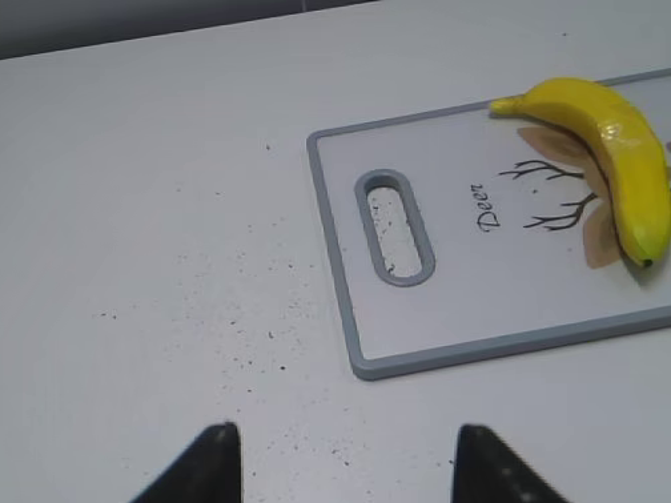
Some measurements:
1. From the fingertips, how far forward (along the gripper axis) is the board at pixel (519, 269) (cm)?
About 30.0 cm
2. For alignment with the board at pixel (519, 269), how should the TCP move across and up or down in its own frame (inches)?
Right by 4.5 in and down by 2.2 in
